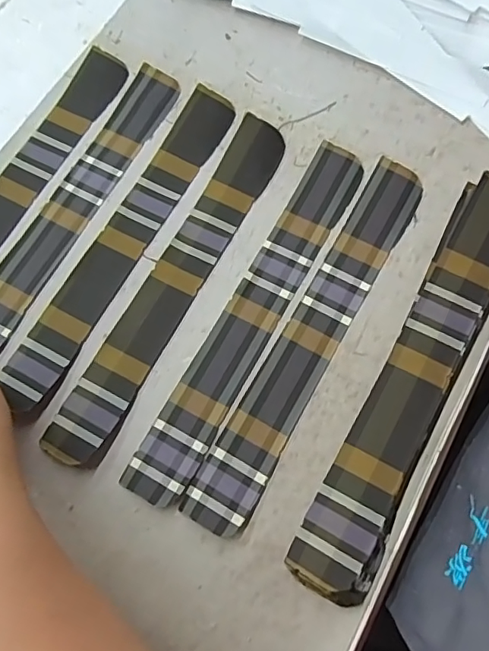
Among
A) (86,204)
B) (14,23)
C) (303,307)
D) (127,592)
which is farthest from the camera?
(14,23)

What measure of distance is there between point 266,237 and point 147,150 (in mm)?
113

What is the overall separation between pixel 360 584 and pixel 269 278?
0.186 m

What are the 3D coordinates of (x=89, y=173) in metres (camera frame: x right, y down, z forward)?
(-0.111, -0.110, 0.370)

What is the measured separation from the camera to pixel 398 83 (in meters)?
0.378

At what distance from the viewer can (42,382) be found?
32.0 cm

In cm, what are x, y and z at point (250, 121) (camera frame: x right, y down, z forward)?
(0.5, -14.5, 36.5)

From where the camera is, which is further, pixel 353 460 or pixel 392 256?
pixel 392 256

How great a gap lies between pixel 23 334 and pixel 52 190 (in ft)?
0.352

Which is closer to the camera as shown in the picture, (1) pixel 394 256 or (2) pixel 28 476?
(2) pixel 28 476

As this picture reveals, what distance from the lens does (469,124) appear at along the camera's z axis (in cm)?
36.2

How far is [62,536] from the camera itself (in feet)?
0.958

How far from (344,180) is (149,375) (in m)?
0.187

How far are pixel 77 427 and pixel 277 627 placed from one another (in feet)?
0.520

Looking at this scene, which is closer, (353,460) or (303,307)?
(353,460)

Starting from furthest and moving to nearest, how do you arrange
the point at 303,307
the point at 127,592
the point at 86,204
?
the point at 86,204, the point at 303,307, the point at 127,592

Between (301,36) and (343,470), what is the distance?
12.65 inches

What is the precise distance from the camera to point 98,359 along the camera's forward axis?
32.7 cm

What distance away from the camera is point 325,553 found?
0.270 m

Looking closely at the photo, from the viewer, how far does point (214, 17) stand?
0.411 metres

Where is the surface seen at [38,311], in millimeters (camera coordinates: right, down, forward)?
(-136, -9, 339)

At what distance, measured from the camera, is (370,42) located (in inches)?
15.00

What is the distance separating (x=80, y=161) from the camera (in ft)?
1.224
